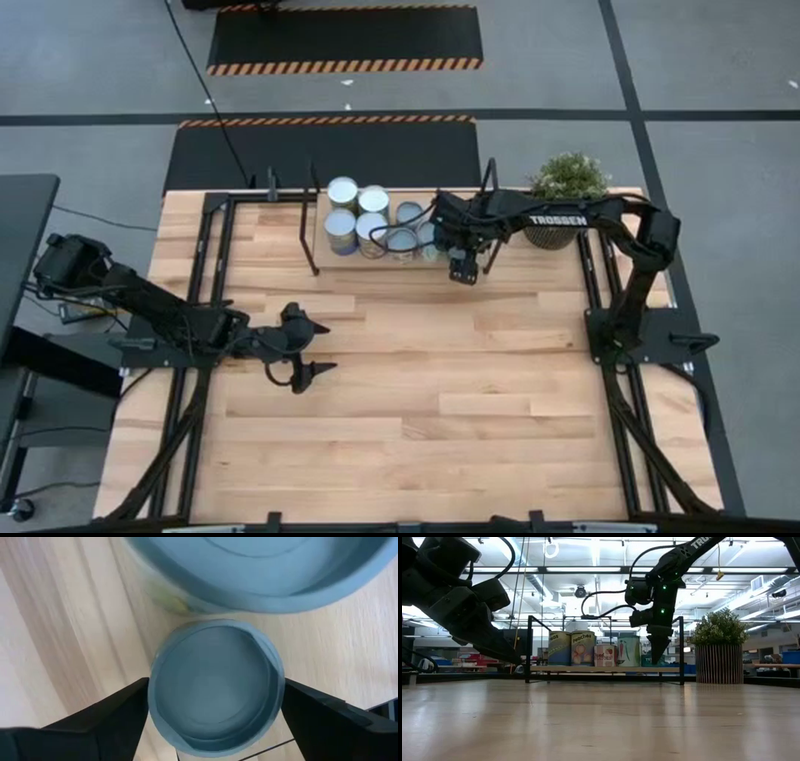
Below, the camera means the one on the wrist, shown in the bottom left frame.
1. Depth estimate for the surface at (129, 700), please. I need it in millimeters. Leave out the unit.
79
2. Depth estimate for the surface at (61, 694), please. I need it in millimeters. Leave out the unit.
152
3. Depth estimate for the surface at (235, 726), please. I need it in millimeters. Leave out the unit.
104
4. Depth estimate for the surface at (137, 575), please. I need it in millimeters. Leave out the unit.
152
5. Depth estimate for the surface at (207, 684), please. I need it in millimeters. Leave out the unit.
100
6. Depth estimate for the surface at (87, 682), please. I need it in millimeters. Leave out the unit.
155
